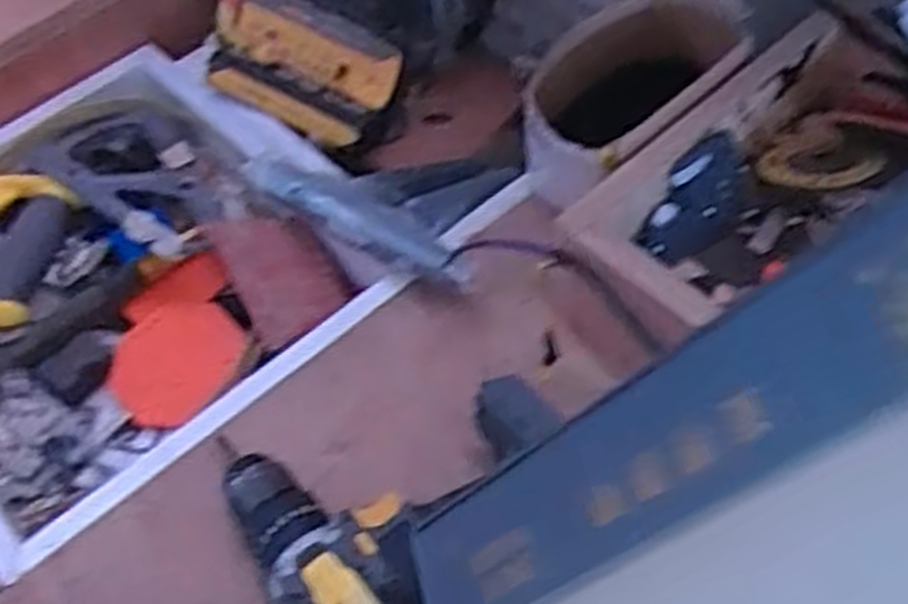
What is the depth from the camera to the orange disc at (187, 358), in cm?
82.5
